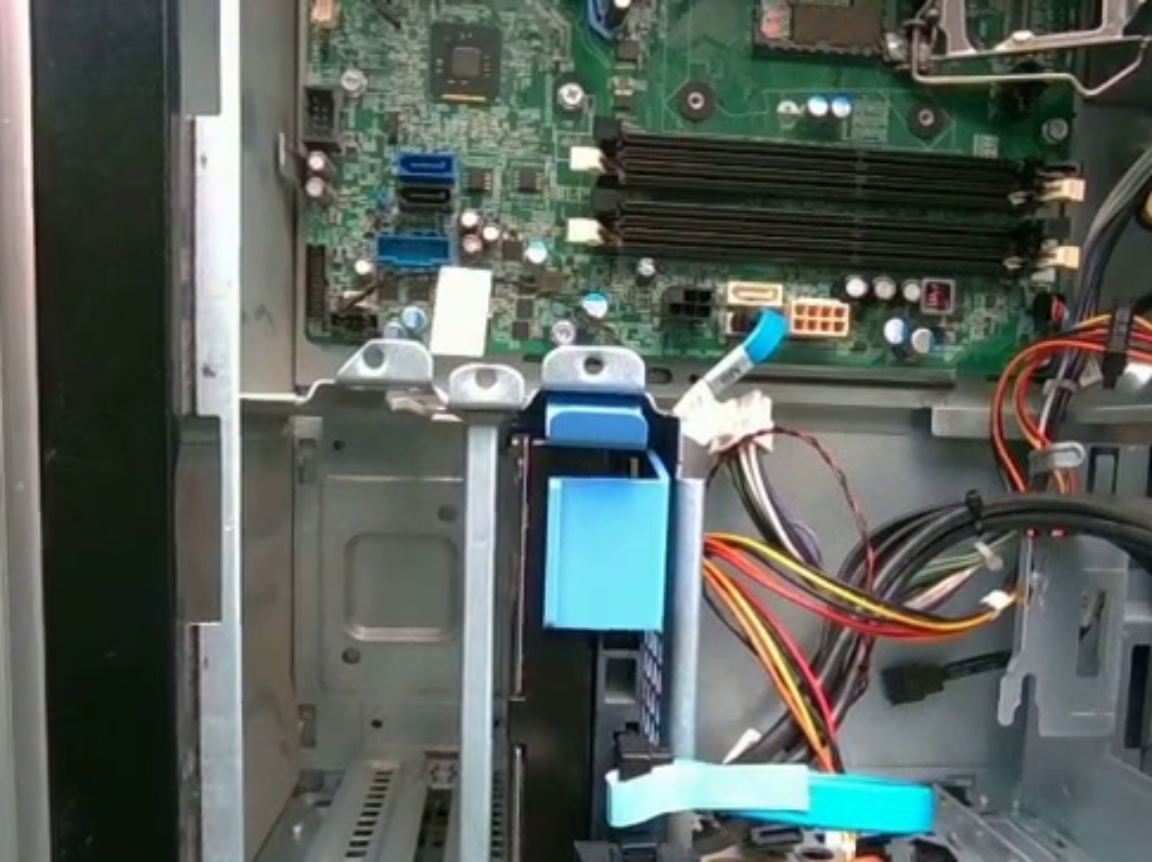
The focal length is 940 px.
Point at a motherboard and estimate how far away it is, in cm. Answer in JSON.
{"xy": [634, 145], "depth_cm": 28.5}
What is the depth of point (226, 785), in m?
0.148
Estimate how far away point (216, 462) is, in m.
0.144
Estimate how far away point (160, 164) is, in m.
0.132
